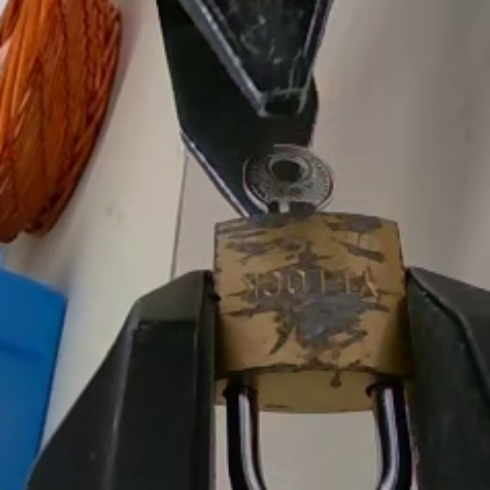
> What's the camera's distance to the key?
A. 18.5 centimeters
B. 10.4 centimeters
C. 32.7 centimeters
B
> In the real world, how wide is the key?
1.1 centimeters.
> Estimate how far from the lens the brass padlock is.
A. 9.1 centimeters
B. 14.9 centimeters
A
